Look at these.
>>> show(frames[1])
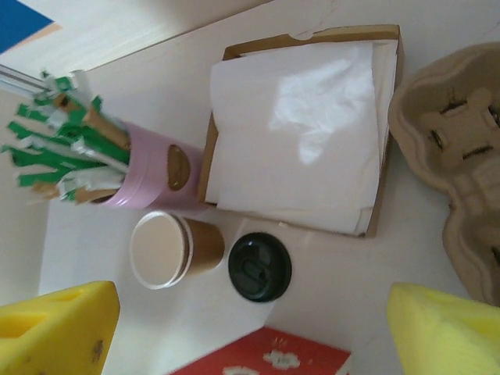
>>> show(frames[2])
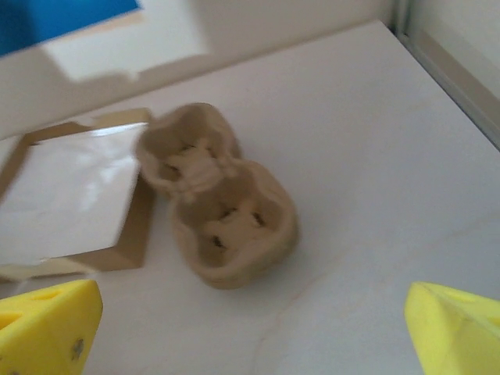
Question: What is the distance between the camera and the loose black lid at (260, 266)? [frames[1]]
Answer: approximately 374 mm

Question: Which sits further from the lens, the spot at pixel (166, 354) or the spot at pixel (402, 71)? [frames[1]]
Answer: the spot at pixel (166, 354)

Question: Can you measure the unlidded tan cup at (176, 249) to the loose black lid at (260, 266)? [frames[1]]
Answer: approximately 103 mm

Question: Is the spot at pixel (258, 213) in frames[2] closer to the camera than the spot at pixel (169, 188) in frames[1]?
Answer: yep

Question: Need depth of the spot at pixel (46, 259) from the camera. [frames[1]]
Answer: approximately 671 mm

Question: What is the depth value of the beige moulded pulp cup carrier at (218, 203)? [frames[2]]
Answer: approximately 305 mm

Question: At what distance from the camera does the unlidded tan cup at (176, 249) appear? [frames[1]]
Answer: approximately 341 mm

